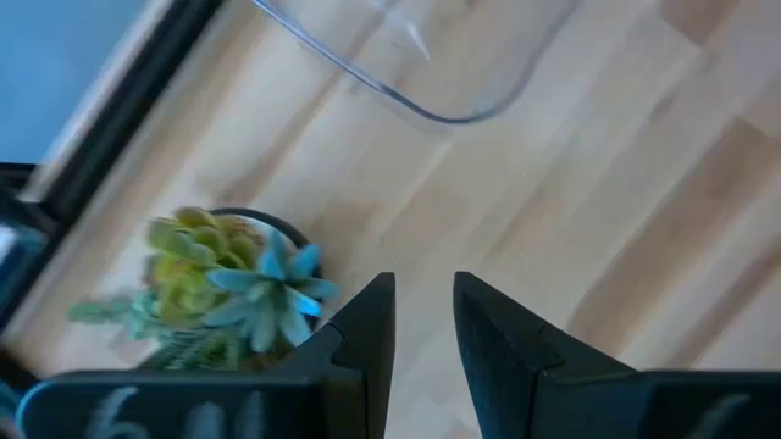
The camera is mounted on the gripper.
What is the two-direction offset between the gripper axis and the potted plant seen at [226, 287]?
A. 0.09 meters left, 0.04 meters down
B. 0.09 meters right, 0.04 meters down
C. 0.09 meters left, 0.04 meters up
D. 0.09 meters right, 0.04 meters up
A
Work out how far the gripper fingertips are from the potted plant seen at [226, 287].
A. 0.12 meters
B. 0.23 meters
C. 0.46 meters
A
